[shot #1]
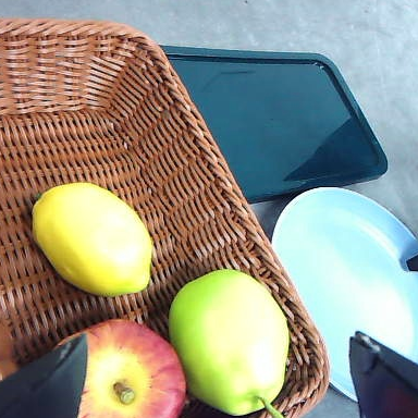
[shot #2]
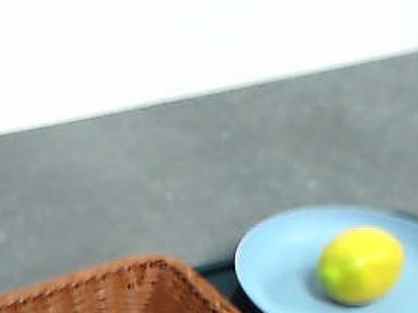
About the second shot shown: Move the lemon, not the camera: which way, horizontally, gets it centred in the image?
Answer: left
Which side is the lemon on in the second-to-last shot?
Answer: left
